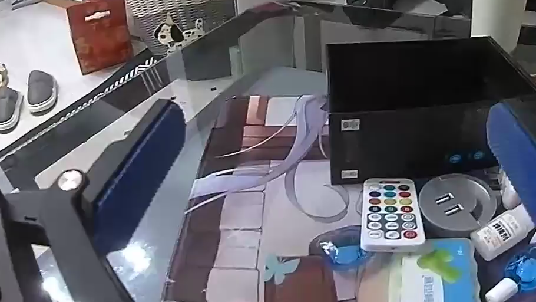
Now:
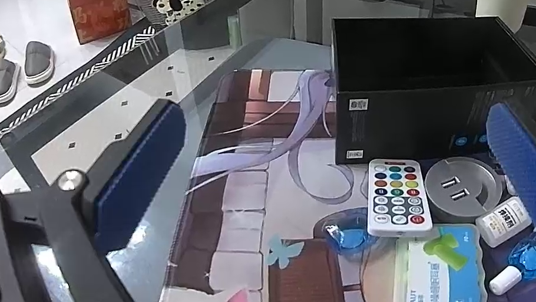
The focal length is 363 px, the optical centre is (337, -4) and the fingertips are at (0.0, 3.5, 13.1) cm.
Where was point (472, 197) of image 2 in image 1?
[466, 212]
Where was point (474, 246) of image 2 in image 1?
[469, 259]
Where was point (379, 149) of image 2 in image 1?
[373, 169]
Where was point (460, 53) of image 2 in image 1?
[453, 73]
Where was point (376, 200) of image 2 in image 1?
[370, 217]
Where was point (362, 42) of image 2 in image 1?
[354, 64]
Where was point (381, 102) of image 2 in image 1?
[373, 122]
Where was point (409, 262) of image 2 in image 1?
[403, 277]
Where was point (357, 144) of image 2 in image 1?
[351, 164]
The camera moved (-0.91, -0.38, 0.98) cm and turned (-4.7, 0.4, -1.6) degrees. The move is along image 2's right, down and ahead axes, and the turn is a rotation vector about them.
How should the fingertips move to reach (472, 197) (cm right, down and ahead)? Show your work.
Same point in image 1: (466, 212)
Lens distortion: too large to triangulate
Depth by eye ≈ 21.0 cm
Right of the camera ≈ 9.4 cm
Down from the camera ≈ 13.9 cm
From the fingertips = (right, down, depth) − fingertips = (9.4, 13.9, 21.0) − (0.0, 3.5, 13.1) = (9.4, 10.4, 7.9) cm
Between the fingers? no
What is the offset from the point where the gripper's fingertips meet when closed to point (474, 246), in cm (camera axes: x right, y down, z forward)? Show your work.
Same point in image 1: (469, 259)
Lens distortion: too large to triangulate
Depth by eye ≈ 17.3 cm
Right of the camera ≈ 8.5 cm
Down from the camera ≈ 15.4 cm
From the fingertips = (right, down, depth) − fingertips = (8.5, 15.4, 17.3) − (0.0, 3.5, 13.1) = (8.5, 11.9, 4.2) cm
Between the fingers? no
